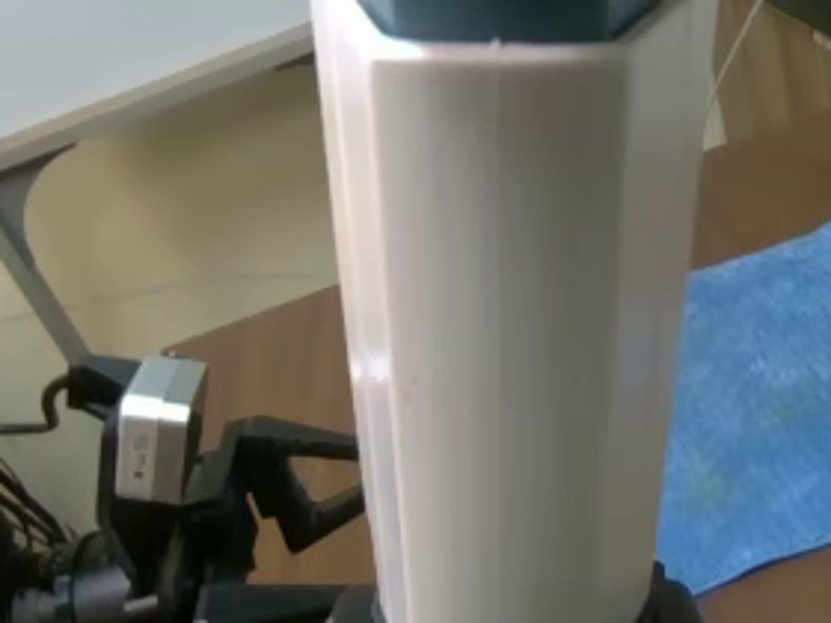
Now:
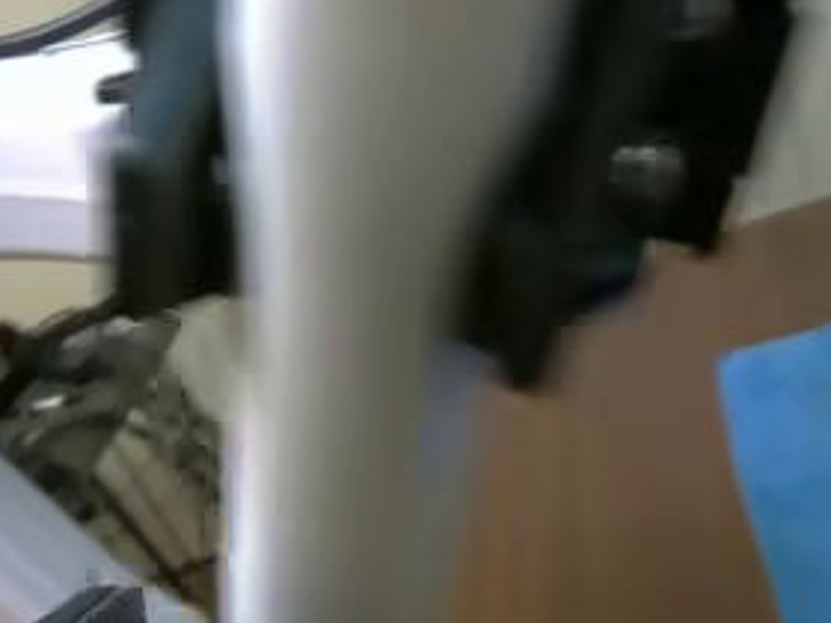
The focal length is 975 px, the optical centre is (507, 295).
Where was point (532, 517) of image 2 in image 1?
hidden
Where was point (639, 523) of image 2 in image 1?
hidden
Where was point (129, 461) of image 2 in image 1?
out of view
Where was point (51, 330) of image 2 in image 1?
out of view
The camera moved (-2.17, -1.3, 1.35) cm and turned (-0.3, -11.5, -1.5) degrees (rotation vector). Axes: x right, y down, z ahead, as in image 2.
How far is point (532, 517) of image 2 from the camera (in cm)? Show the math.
Same point in image 1: hidden, so can't triangulate
Depth ≈ 69.5 cm
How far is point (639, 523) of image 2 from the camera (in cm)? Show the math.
Same point in image 1: hidden, so can't triangulate
Depth ≈ 64.7 cm
